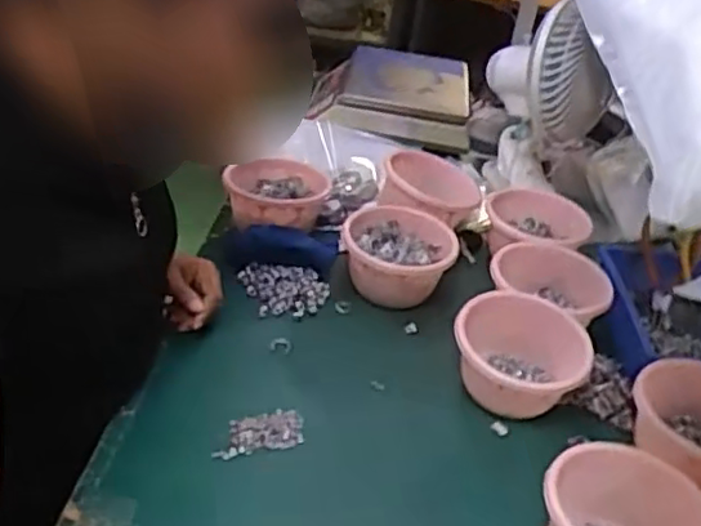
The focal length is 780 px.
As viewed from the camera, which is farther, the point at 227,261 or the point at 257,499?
the point at 227,261

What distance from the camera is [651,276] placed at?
1.073 meters

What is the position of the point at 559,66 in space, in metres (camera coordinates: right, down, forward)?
(0.303, -0.284, 1.116)

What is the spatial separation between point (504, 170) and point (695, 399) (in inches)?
21.92

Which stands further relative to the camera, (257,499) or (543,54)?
(543,54)

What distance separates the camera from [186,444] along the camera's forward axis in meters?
0.787

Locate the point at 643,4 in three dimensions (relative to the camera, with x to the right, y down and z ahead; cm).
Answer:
(21.7, -19.1, 57.2)

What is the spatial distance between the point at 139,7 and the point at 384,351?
47.3 centimetres

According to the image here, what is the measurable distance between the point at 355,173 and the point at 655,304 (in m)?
0.463

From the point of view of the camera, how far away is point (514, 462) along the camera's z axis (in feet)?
2.735

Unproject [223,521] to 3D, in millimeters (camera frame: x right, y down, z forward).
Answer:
(-118, 240, 725)

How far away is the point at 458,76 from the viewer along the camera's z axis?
141.8cm

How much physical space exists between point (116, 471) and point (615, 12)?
60.2 cm

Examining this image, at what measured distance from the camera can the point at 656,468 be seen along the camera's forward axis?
2.464 feet

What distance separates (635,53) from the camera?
1.719 ft

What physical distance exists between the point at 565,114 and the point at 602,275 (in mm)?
280

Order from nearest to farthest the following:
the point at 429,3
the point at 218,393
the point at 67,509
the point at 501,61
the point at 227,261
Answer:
1. the point at 67,509
2. the point at 218,393
3. the point at 227,261
4. the point at 501,61
5. the point at 429,3

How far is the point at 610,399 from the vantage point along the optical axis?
91.3 centimetres

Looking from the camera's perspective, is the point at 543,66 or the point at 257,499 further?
the point at 543,66

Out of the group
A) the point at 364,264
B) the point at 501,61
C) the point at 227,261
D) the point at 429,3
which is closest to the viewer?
the point at 364,264

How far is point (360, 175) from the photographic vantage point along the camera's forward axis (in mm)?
1163

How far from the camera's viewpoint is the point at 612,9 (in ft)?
1.961

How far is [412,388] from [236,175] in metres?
0.418
